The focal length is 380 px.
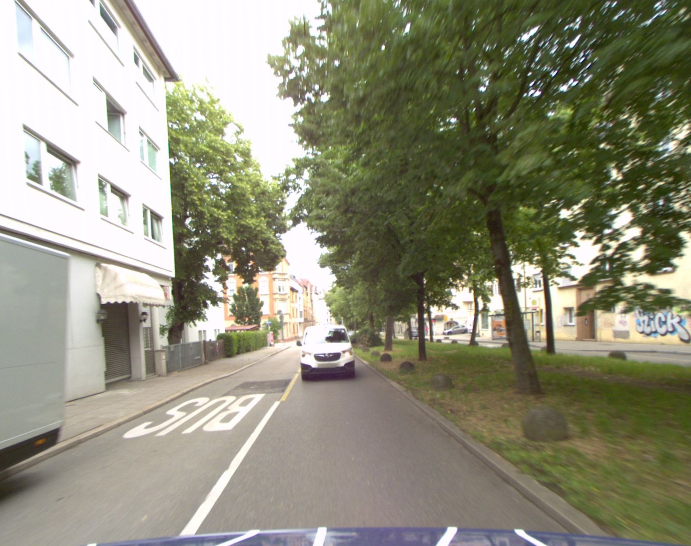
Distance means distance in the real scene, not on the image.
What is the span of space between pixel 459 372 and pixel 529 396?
181 inches

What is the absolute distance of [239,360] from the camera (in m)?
23.6

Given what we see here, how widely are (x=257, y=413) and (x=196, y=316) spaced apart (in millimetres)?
15981

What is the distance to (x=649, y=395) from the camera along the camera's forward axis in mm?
6711

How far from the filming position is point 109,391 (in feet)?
36.5

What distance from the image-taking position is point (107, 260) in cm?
1108

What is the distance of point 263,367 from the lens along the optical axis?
766 inches

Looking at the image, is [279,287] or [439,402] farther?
[279,287]

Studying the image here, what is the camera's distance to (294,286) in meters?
74.0

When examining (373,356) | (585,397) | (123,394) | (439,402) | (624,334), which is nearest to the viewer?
(585,397)

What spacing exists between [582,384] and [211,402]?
857 cm

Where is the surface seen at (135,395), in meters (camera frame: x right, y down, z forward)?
(-6.14, 3.49, 10.35)

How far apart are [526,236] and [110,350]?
578 inches

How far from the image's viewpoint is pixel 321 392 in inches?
392

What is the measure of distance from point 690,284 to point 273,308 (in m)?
49.2

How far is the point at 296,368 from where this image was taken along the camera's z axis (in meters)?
17.2

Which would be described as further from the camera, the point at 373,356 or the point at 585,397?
the point at 373,356

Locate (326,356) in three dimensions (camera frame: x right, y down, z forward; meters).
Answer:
(-0.64, 2.60, 11.79)

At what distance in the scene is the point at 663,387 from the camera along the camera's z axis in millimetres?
7441

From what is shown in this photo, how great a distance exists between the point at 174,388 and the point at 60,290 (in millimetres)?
8090

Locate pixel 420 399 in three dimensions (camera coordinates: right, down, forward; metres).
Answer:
(1.52, 2.64, 7.83)

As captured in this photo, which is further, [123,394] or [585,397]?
[123,394]

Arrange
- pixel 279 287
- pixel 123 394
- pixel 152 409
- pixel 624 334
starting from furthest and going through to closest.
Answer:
pixel 279 287
pixel 624 334
pixel 123 394
pixel 152 409
